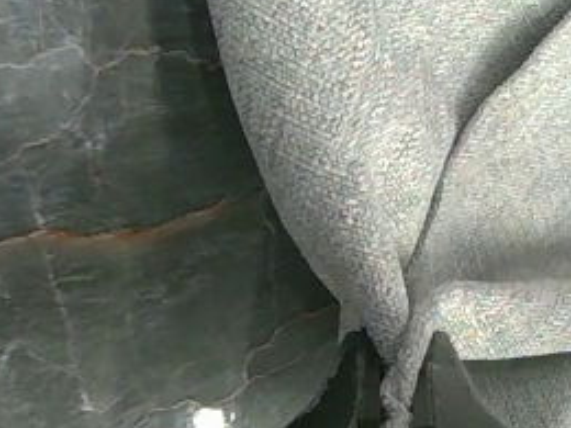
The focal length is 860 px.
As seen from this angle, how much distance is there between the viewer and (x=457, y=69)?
0.17 m

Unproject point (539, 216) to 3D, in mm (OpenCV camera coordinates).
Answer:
(60, 0, 198)

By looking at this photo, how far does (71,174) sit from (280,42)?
37 millimetres

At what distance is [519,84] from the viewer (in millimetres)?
181

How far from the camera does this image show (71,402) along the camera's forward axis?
0.15m

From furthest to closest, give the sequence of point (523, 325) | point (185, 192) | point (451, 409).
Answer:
point (523, 325) > point (185, 192) > point (451, 409)

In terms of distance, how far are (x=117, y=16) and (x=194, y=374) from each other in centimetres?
6.9

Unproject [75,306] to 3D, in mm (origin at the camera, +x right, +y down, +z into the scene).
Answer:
(-33, 15, 142)

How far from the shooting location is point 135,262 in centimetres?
14.5

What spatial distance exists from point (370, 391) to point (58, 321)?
55 millimetres

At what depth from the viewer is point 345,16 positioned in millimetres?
141

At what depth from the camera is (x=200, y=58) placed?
0.14 meters

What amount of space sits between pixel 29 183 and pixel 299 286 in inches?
2.39

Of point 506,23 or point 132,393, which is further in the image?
point 506,23

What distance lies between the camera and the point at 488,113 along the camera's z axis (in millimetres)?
178

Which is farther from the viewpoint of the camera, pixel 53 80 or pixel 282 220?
pixel 282 220

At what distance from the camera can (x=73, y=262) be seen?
0.14 meters

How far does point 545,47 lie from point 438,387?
100 mm

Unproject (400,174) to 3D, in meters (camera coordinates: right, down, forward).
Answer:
(0.022, -0.007, 0.158)

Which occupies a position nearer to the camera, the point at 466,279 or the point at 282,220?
the point at 282,220

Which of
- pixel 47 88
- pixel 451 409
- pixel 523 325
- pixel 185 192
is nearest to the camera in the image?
pixel 451 409

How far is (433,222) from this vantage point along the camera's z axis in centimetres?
17.4

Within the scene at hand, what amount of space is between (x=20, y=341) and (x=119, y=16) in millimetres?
52
